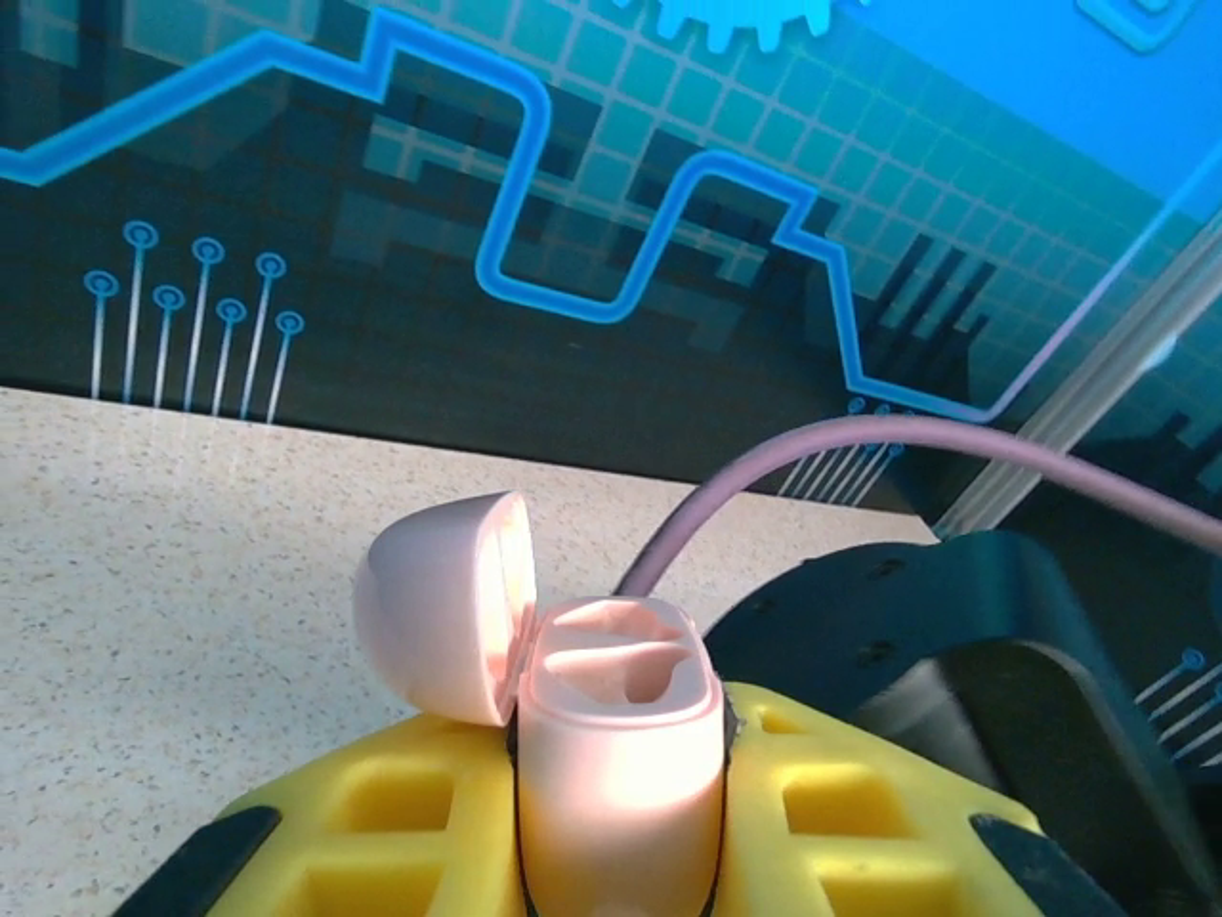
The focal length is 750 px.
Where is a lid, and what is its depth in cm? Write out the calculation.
Position in the image: (443, 597)
Edges: (444, 505), (444, 715)
Apparent span = 715 - 505 = 210 px
Physical span ≈ 2.0 cm
Distance = focal length * physical span / apparent span = 750 * 2.0 / 210 = 7.1 cm
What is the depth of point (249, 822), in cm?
6.0
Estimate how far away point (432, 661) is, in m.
0.066
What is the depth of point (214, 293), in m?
0.487
